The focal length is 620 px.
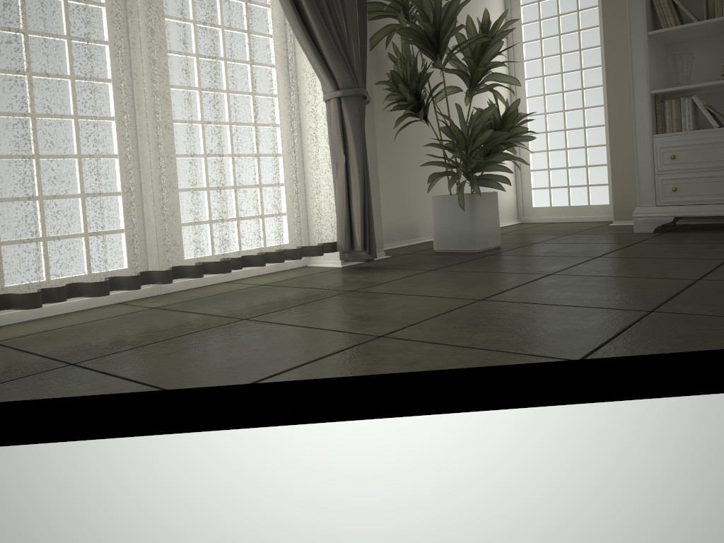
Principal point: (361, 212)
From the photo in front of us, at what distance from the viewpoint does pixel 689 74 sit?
4187mm

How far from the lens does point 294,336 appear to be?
1.89m

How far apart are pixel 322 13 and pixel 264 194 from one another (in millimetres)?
932

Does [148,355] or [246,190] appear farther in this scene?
[246,190]

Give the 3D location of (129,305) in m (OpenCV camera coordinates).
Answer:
(-1.00, 0.40, 2.70)

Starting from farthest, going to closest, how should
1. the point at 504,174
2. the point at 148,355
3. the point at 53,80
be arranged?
1. the point at 504,174
2. the point at 53,80
3. the point at 148,355

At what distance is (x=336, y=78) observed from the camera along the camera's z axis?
3.18 metres

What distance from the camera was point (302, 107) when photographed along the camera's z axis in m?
3.27

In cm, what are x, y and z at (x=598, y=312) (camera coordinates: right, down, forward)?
(73, 31, 193)

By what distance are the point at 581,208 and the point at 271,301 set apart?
149 inches

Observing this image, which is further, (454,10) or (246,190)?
(454,10)

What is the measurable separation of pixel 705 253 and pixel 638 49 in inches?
68.2

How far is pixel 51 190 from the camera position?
228 cm

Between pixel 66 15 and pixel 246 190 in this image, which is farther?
pixel 246 190

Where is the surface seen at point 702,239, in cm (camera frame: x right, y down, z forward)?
(198, 16, 362)

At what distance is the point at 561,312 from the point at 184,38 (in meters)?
1.89

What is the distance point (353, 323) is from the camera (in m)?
2.02

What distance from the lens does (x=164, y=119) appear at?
2.70 meters

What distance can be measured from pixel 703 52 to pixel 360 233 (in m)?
2.96

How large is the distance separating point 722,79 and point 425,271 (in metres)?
2.45

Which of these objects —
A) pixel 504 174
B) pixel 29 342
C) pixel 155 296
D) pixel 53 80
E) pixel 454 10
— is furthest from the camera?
pixel 504 174

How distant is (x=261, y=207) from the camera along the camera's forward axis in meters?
2.97

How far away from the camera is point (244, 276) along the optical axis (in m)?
3.33
